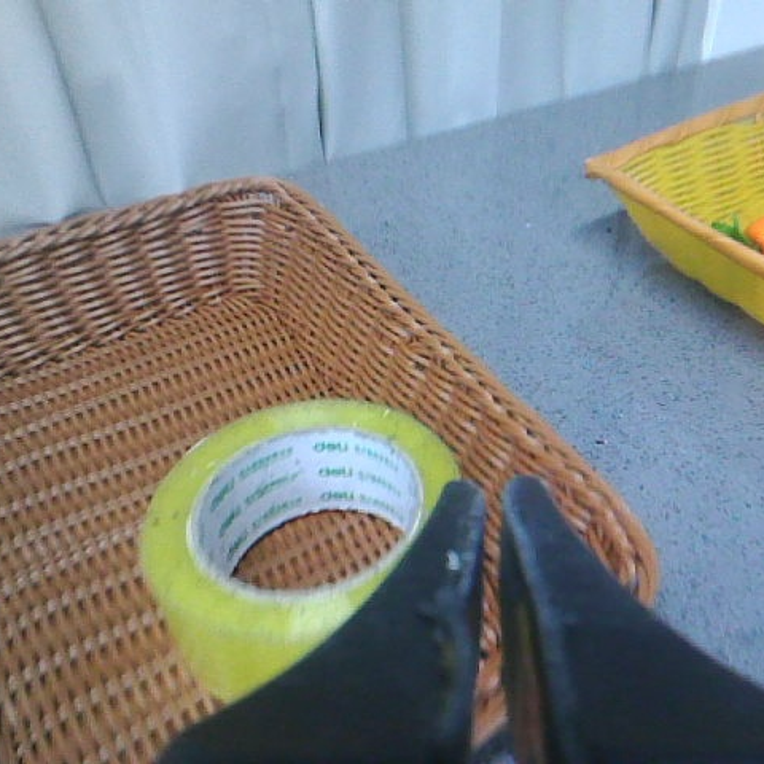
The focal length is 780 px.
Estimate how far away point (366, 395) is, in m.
0.37
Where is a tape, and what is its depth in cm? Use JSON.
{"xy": [285, 462], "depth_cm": 30.6}
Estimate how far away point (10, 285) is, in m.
0.39
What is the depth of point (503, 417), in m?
0.31
